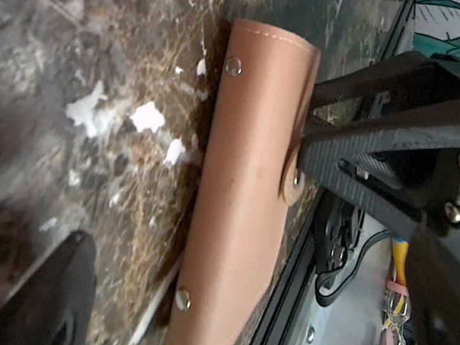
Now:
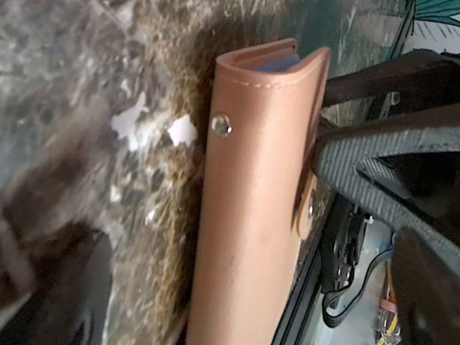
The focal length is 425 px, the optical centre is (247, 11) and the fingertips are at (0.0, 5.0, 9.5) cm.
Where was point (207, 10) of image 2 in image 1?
[169, 0]
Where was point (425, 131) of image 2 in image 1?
[398, 131]
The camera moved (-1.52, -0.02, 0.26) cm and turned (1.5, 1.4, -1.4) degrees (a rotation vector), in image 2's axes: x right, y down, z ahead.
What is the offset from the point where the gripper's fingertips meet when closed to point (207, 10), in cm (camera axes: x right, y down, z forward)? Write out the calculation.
Match in image 1: (169, 0)
Lens distortion: small
Corrected for the turn = (169, 0) rotated by (-1.5, -1.4, 1.4) degrees = (158, 9)
Disparity in x = 158 - 207 = -49 px
Pixels from centre = 158 - 247 = -89 px
Depth = (focal length · move right - pixels from centre · move ahead) / disparity = (425 · (-1.52) - (-89) · 0.26) / (-49) = (-646 - (-23.14)) / (-49) = -622.86 / (-49) = 12.7 cm
Right of the camera = (x - centre x) · depth / focal length = (207 - 247) · 12.7 / 425 = -1.2 cm
Down from the camera = (y - centre y) · depth / focal length = (10 - 11) · 12.7 / 425 = 0.0 cm
From the fingertips = (right, down, depth) - fingertips = (-1.2, 0.0, 12.7) - (0.0, 5.0, 9.5) = (-1.2, -5.0, 3.2) cm
Would the fingertips close on that exact spot? no
